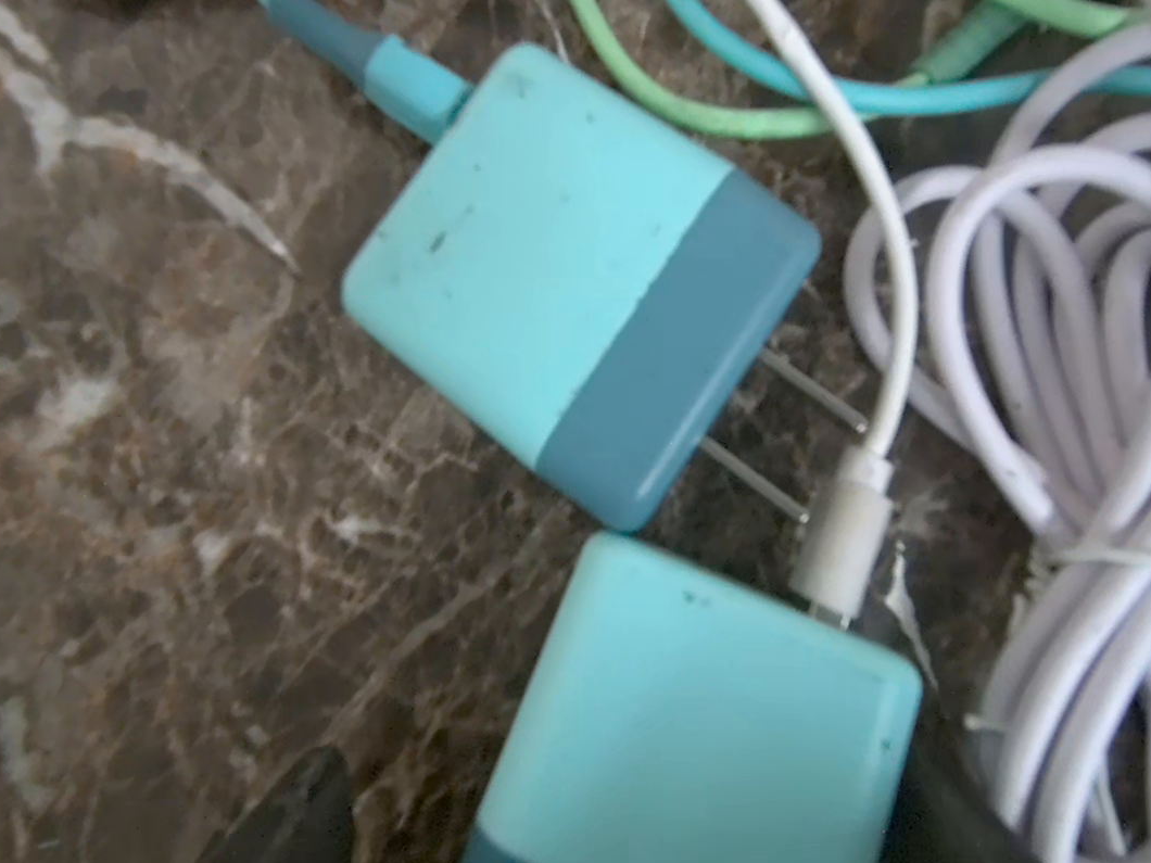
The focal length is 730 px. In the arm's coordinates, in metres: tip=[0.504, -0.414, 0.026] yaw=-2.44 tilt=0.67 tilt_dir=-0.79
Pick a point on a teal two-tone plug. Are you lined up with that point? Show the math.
Teal two-tone plug: pixel (681, 782)
Going straight down, the gripper lands at: (613, 795)
Error right in the image ≈ 0.008 m
Error up in the image ≈ 0.006 m
Image right, in the arm's axes = (cos(yaw), sin(yaw)) = (cos(-2.44), sin(-2.44)) = (-0.764, -0.645)
Image up, in the arm's axes = (-sin(yaw), cos(yaw)) = (0.645, -0.764)
Move = error right × image right + error up × image up = 0.008 × (-0.764, -0.645) + 0.006 × (0.645, -0.764) = (-0.002, -0.010) m
New position = tip + move = (0.504, -0.414) + (-0.002, -0.010) = (0.502, -0.424) m
Length of the move = √((-0.002)² + (-0.010)²) = 0.010 m
Lined up (within 0.02 m)? 0.010 < 0.02, so yes
